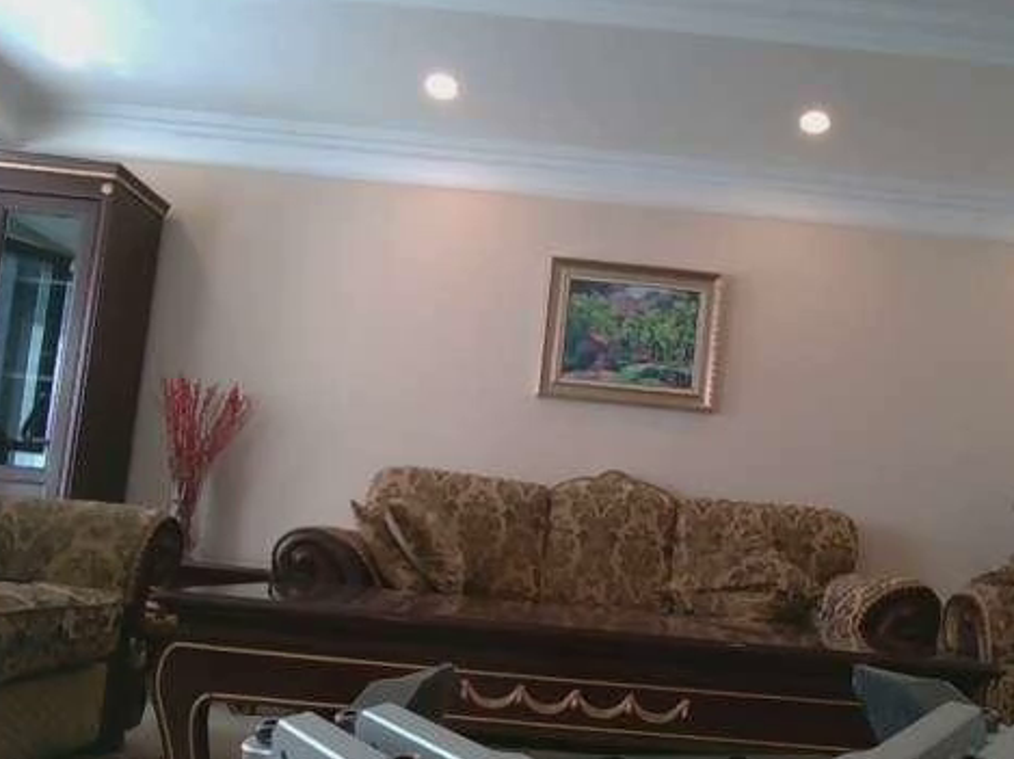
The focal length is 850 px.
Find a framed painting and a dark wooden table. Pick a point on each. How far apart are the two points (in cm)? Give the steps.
Framed painting: pixel (630, 331), depth ≈ 375.9 cm
Dark wooden table: pixel (519, 664), depth ≈ 163.8 cm
Offset across the image ≈ 106.6 cm
Depth offset = 375.9 − 163.8 = 212.1 cm
Straight-line distance = √(offset across the image² + depth offset²) = √(106.6² + 212.1²) = 237.4 cm
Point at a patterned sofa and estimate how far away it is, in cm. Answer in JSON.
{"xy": [606, 543], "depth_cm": 337.9}
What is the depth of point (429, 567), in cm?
290.8
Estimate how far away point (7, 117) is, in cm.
365.5
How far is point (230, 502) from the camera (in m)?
3.662
